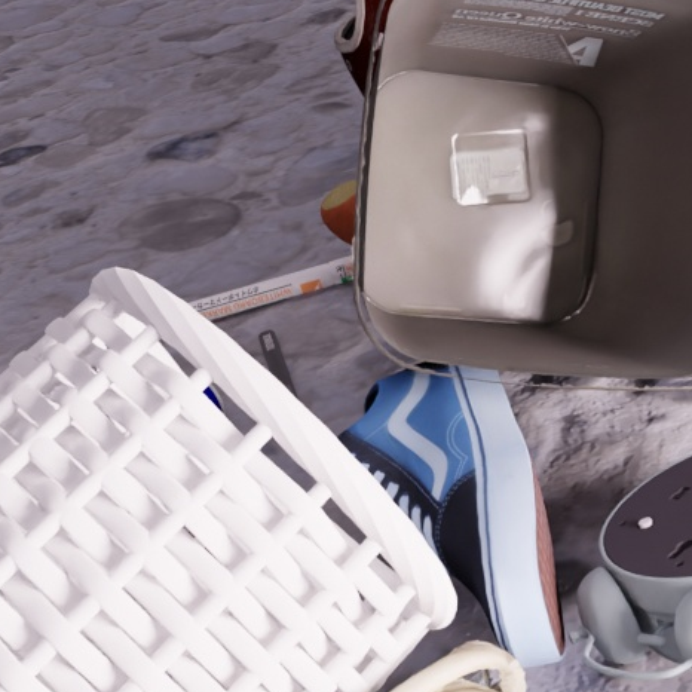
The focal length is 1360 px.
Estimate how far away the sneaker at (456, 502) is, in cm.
63.4
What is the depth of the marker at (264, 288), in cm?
94.7
